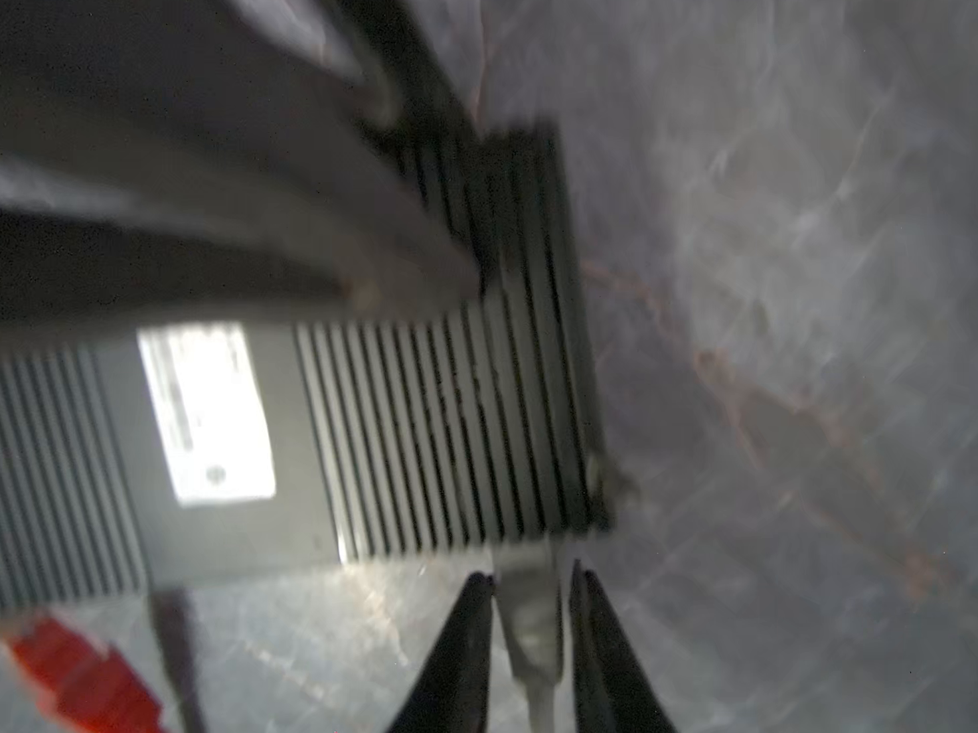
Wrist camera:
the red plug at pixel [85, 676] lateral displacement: left by 4 in
